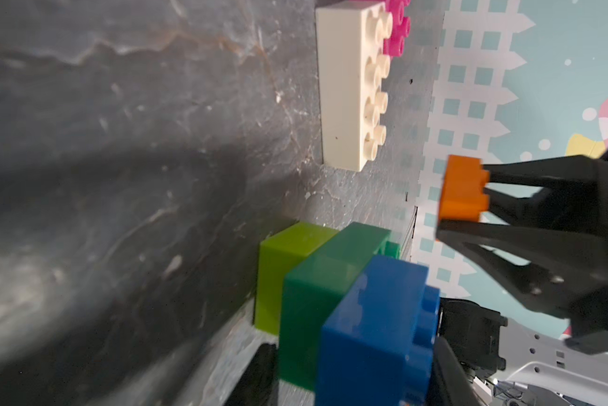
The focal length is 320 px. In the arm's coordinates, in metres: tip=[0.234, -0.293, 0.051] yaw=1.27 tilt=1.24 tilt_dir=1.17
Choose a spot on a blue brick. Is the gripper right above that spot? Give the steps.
Blue brick: pixel (372, 364)
Spot straight below the gripper: (311, 350)
Gap right in the picture: about -0.008 m (measured in the arm's xy plane; from this camera angle, the point appears right of the landing spot)
Gap up in the picture: about 0.018 m (measured in the arm's xy plane; from this camera angle, the point appears below the landing spot)
Picture right, in the arm's axes = (cos(yaw), sin(yaw)) = (cos(1.27), sin(1.27)) = (0.296, 0.955)
Picture up, in the arm's axes = (-sin(yaw), cos(yaw)) = (-0.955, 0.296)
Move = gap right * picture right + gap up * picture up = -0.008 * (0.296, 0.955) + 0.018 * (-0.955, 0.296) = (-0.020, -0.002) m
Target = tip + move = (0.234, -0.293) + (-0.020, -0.002) = (0.214, -0.295) m
Length of the move = sqrt((-0.020)^2 + (-0.002)^2) = 0.02010 m
Lined up (within 0.02 m)? 0.02010 >= 0.02, so no
